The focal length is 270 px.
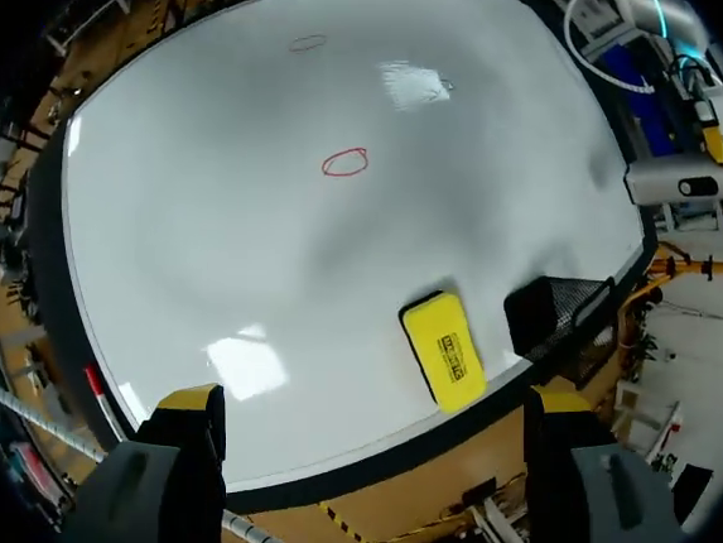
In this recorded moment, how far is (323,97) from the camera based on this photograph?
0.217m

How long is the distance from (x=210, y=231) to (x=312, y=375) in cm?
15.6

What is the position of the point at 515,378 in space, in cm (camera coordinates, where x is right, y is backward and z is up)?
(17.7, -25.3, -12.4)

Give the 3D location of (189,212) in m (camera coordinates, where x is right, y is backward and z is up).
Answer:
(-0.158, -0.203, 0.054)

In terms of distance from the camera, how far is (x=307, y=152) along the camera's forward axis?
0.217 m

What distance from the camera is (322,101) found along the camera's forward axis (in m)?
0.217

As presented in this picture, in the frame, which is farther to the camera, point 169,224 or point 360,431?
point 360,431

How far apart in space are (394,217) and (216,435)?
0.206m

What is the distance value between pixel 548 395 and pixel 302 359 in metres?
0.193

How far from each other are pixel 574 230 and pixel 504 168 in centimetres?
13.6

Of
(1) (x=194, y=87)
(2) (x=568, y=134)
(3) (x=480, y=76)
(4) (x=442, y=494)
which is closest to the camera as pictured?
(1) (x=194, y=87)

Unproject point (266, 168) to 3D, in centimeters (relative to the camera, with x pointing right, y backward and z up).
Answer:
(-8.4, -21.2, 9.0)

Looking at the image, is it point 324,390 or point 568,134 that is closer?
point 324,390

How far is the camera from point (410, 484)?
1070mm

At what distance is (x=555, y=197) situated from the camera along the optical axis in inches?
10.03

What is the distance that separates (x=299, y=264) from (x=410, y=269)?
0.313ft

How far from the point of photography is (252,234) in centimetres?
21.2

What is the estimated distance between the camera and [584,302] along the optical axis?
0.497 ft

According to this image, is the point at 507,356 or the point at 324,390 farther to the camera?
the point at 507,356

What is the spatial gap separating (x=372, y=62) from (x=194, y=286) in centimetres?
28.6

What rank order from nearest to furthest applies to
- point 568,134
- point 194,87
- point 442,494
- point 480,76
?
point 194,87 → point 480,76 → point 568,134 → point 442,494

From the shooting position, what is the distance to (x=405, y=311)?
23.0cm

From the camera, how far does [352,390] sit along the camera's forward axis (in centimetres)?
22.6
